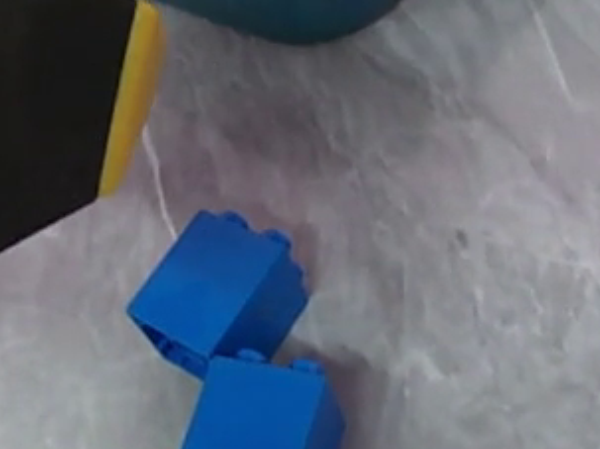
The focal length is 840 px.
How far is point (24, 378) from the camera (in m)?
0.27
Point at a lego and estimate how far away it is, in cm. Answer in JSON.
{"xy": [224, 293], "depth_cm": 22.9}
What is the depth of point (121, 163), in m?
0.15
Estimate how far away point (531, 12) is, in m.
0.29
